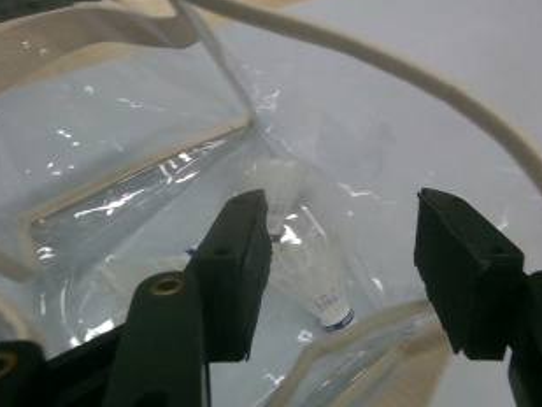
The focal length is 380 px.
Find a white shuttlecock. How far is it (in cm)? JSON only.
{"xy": [276, 174], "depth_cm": 34.0}
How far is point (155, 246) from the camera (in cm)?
30.0
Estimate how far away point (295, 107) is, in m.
0.378
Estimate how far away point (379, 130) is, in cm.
39.1
